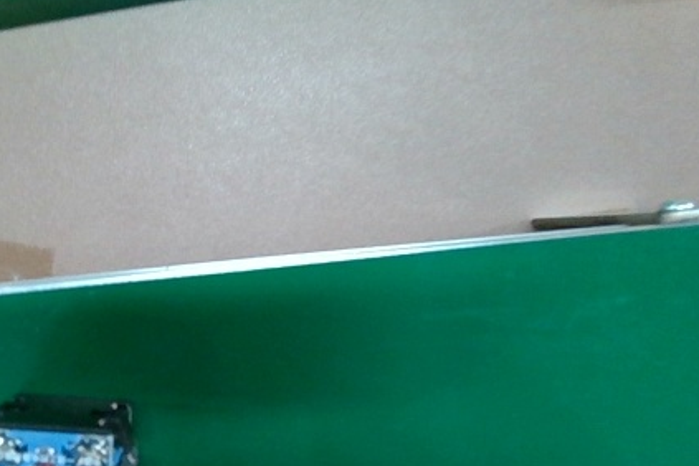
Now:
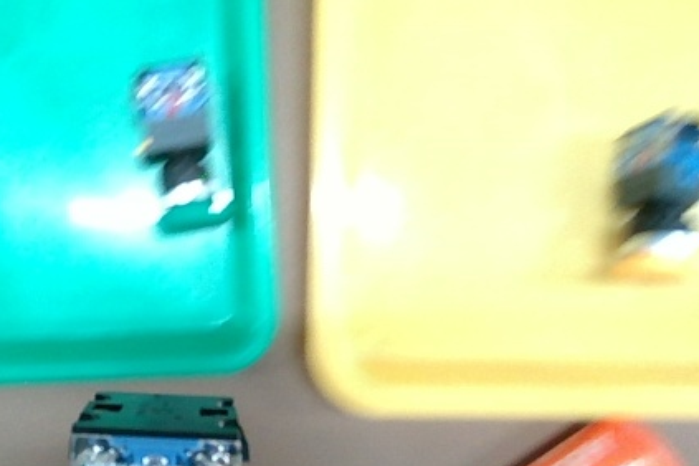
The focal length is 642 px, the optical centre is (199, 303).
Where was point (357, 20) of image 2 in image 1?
out of view
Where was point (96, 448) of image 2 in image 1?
moved
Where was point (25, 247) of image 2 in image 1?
out of view
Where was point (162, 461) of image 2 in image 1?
moved
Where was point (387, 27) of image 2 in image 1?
out of view
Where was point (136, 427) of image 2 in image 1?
moved
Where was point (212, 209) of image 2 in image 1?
out of view
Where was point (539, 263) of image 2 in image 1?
out of view
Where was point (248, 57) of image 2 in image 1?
out of view
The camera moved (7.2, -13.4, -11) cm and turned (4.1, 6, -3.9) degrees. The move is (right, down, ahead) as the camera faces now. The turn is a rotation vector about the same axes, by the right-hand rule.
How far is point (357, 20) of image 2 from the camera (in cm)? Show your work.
In image 1: out of view, so can't triangulate
Depth by eye ≈ 33.0 cm
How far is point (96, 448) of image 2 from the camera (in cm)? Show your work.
In image 1: it moved, so can't triangulate
Depth by eye ≈ 13.4 cm
